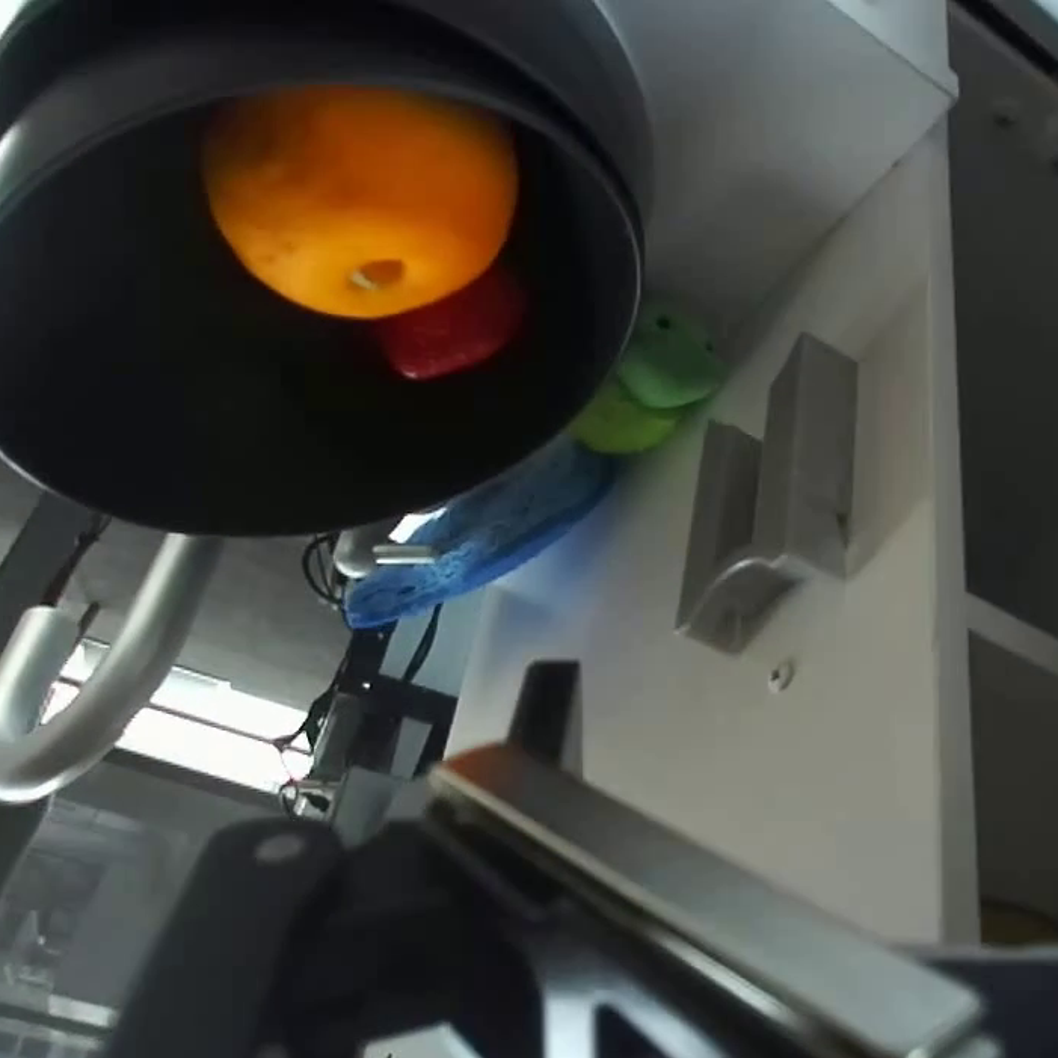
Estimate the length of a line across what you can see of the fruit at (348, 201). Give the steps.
Real size: about 7.5 cm
Edges: (209, 201), (515, 201)
Apparent size = 515 - 209 = 306 px
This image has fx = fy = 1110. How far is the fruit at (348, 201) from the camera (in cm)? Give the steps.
Distance from the camera = focal length * real size / apparent size = 1110 * 7.5 / 306 = 27.2 cm
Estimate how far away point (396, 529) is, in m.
0.420
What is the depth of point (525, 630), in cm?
43.7
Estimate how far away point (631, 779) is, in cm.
30.5
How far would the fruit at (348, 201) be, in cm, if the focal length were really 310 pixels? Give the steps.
Distance from the camera = focal length * real size / apparent size = 310 * 7.5 / 306 = 7.6 cm
